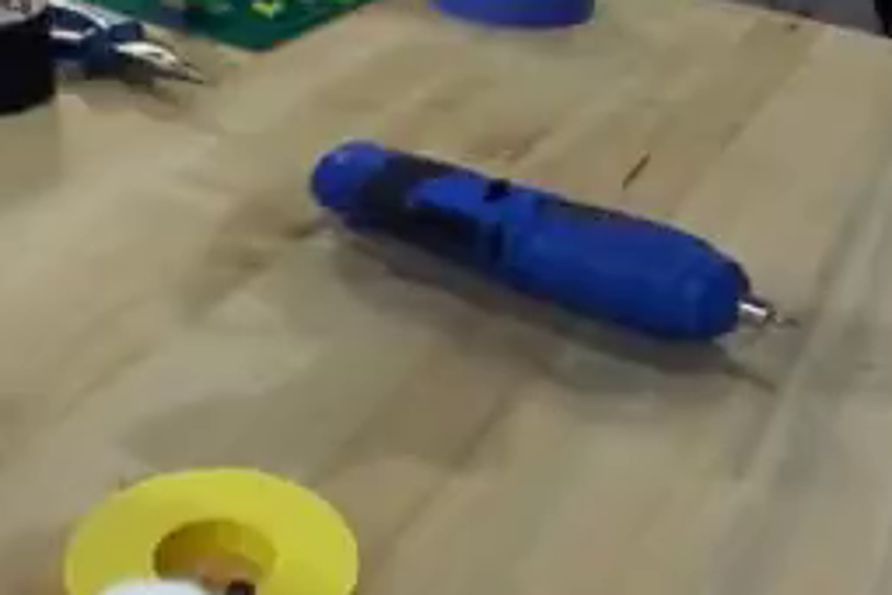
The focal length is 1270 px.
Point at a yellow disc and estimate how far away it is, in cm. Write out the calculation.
Pixel: (218, 526)
Endpoints: (75, 533), (355, 575)
Apparent span = sqrt((355 - 75)^2 + (575 - 533)^2) = 283 px
True span ≈ 8.7 cm
Distance = focal length * true span / apparent span = 1270 * 8.7 / 283 = 39.0 cm
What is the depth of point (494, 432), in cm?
48.1
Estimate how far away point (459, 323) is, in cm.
54.4
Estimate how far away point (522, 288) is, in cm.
56.0
